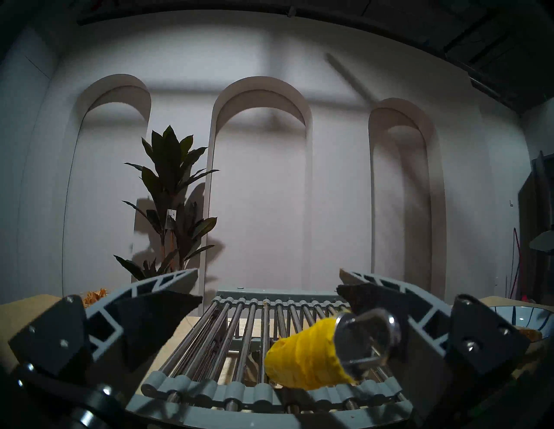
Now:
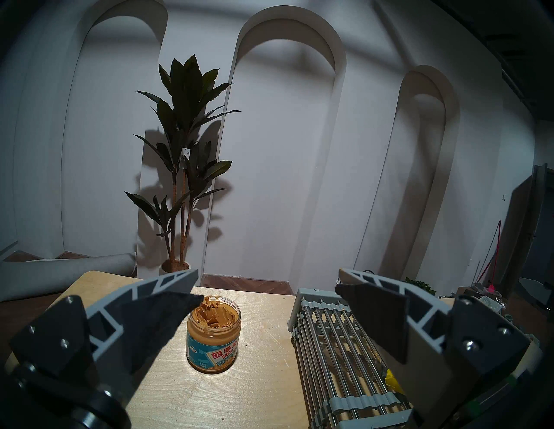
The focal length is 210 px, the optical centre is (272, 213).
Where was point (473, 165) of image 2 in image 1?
[466, 179]
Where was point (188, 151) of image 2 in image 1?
[174, 212]
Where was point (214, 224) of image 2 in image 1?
[210, 287]
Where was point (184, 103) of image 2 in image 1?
[166, 168]
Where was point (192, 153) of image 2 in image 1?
[178, 214]
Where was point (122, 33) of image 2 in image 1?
[114, 117]
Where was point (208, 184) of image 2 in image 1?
[197, 243]
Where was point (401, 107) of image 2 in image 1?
[377, 143]
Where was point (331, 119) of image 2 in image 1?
[309, 166]
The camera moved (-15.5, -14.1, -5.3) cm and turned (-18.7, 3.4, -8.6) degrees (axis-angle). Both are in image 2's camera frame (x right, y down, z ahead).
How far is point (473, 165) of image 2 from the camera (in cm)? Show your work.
Match in image 1: (466, 179)
Lens distortion: too large to triangulate
Depth by eye ~ 179.2 cm
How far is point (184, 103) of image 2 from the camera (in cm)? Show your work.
Match in image 1: (166, 168)
Lens distortion: too large to triangulate
Depth by eye ~ 105.7 cm
